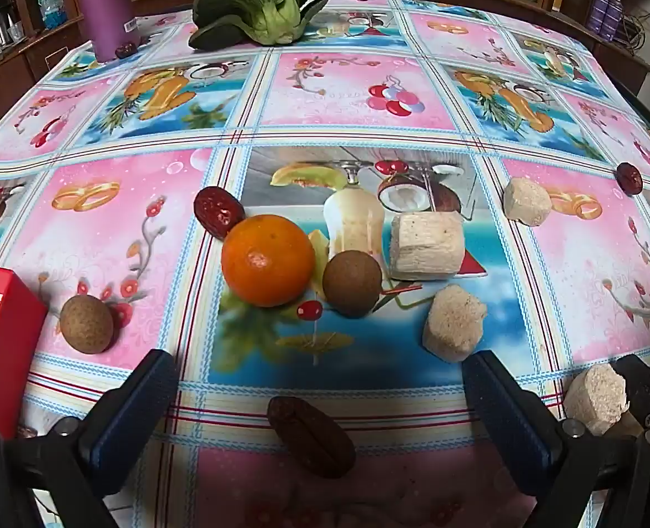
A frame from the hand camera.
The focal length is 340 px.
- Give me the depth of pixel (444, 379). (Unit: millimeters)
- The distance from the camera to pixel (444, 379) comes out to 110 mm.
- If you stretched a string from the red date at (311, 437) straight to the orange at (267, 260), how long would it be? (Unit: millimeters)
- Between the red date at (311, 437) and the orange at (267, 260), the distance is 56 mm.
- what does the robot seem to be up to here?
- It looks like it's getting ready to pick up one of the small items between its fingers.
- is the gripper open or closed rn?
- The gripper is open, with its two black fingers spread apart.
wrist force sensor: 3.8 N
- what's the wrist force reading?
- The wrist force sensor reads 3.8 N.
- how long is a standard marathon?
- about 42.2 km
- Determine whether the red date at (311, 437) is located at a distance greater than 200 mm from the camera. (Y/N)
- N
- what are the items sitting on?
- a table with a colorful printed tablecloth
